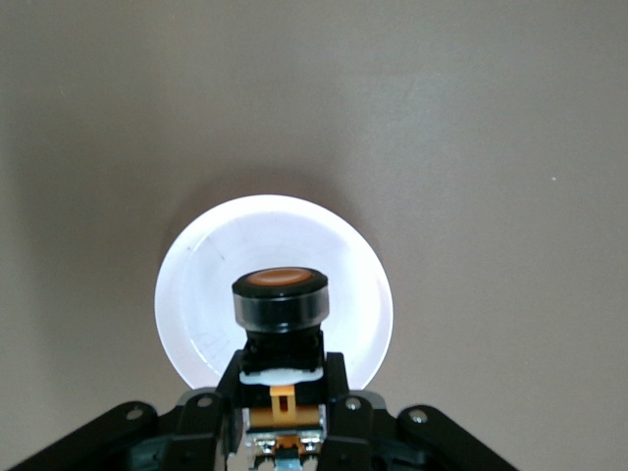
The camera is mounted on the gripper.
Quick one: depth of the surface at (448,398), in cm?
It's about 31.5 centimeters away.

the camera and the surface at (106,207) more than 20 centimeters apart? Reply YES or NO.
YES

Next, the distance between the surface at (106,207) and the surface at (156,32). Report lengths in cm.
14.0 centimeters or so.

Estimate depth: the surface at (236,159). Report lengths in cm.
I'd estimate 29.2 centimeters.

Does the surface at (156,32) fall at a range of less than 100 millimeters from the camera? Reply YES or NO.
NO

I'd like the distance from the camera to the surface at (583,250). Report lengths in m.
It's roughly 0.286 meters from the lens.

